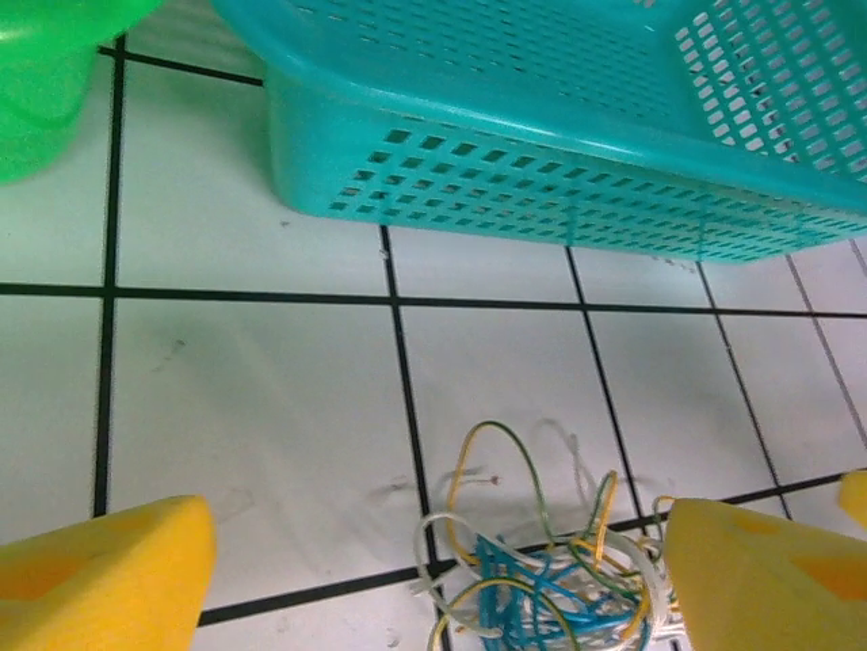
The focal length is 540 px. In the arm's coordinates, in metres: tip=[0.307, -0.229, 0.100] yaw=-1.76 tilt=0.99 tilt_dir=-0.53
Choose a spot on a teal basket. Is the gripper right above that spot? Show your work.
Teal basket: pixel (564, 84)
Where the gripper would land: (305, 549)
Offset right in the picture ≈ 0.124 m
Offset up in the picture ≈ 0.259 m
Picture right, in the arm's axes = (cos(yaw), sin(yaw)) = (cos(-1.76), sin(-1.76)) = (-0.188, -0.982)
Picture up, in the arm's axes = (-sin(yaw), cos(yaw)) = (0.982, -0.188)
Move = offset right × picture right + offset up × picture up = 0.124 × (-0.188, -0.982) + 0.259 × (0.982, -0.188) = (0.231, -0.170) m
New position = tip + move = (0.307, -0.229) + (0.231, -0.170) = (0.538, -0.399) m
Length of the move = √(0.231² + (-0.170)²) = 0.287 m
Lined up (within 0.02 m)? 0.287 ≥ 0.02, so no
